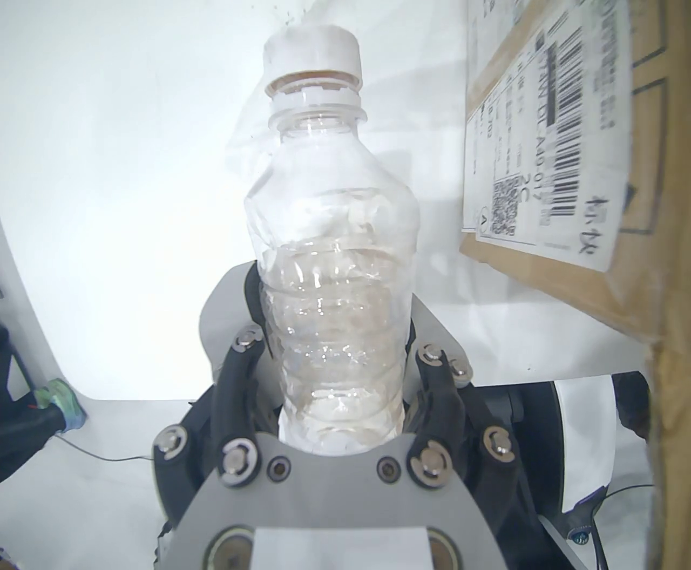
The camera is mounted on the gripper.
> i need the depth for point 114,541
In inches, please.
Around 58.4 inches
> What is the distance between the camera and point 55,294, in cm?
Around 28.8 centimeters
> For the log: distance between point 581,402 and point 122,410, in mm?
Around 1706 millimeters
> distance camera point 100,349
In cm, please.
Around 29.8 centimeters
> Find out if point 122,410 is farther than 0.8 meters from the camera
Yes
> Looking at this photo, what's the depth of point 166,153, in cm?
Around 22.0 centimeters
